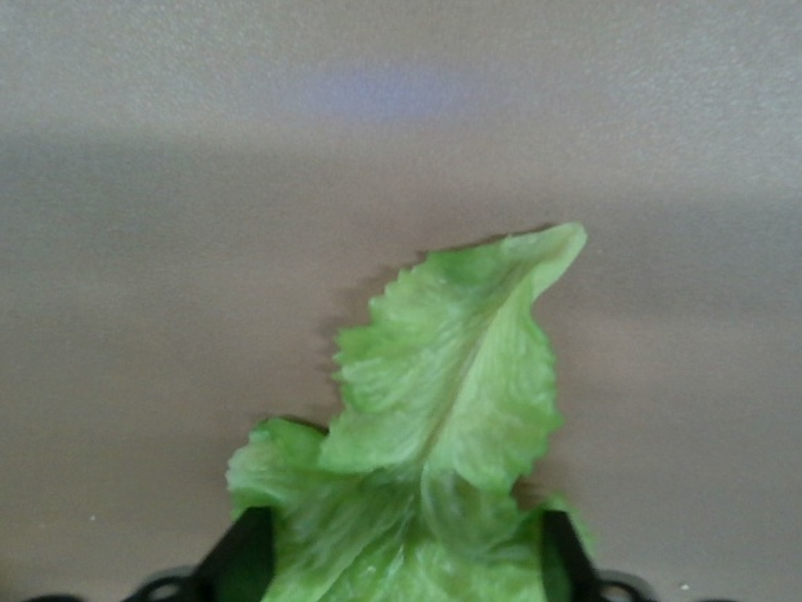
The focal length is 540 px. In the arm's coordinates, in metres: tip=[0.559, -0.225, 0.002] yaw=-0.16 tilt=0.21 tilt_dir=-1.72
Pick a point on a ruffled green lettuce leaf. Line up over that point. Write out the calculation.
Ruffled green lettuce leaf: at (409, 563)
Going straight down, the gripper lands at: (410, 529)
Error right in the image: about 0.000 m
Error up in the image: about -0.002 m
Image right, in the arm's axes = (cos(yaw), sin(yaw)) = (cos(-0.16), sin(-0.16)) = (0.987, -0.159)
Image up, in the arm's axes = (-sin(yaw), cos(yaw)) = (0.159, 0.987)
Move = error right * image right + error up * image up = 0.000 * (0.987, -0.159) + (-0.002) * (0.159, 0.987) = (0.000, -0.002) m
Target = tip + move = (0.559, -0.225) + (0.000, -0.002) = (0.559, -0.227) m
Distance to move = sqrt(0.000^2 + (-0.002)^2) = 0.002 m
Lined up before moving (within 0.02 m)? 0.002 < 0.02, so yes
